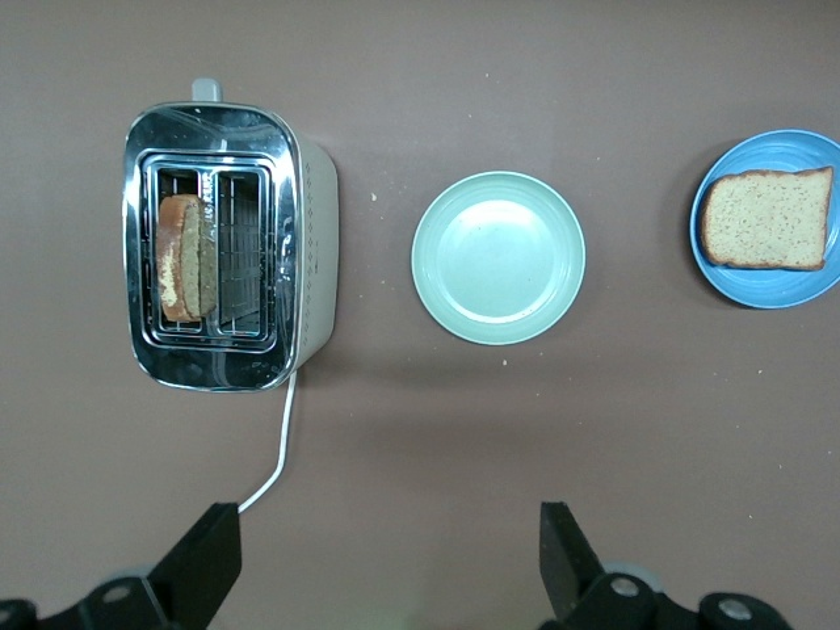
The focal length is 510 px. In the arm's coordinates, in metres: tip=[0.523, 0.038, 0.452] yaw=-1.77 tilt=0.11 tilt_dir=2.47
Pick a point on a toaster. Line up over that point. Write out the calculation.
Toaster: pixel (309, 250)
Going straight down, the gripper lands at: (433, 305)
Gap right in the picture ≈ -0.107 m
Gap up in the picture ≈ 0.072 m
Picture right, in the arm's axes = (cos(yaw), sin(yaw)) = (cos(-1.77), sin(-1.77)) = (-0.198, -0.980)
Picture up, in the arm's axes = (-sin(yaw), cos(yaw)) = (0.980, -0.198)
Move = gap right × picture right + gap up × picture up = -0.107 × (-0.198, -0.980) + 0.072 × (0.980, -0.198) = (0.092, 0.091) m
Goal = tip + move = (0.523, 0.038) + (0.092, 0.091) = (0.615, 0.129) m
Length of the move = √(0.092² + 0.091²) = 0.129 m
Lined up already (within 0.02 m)? 0.129 ≥ 0.02, so no
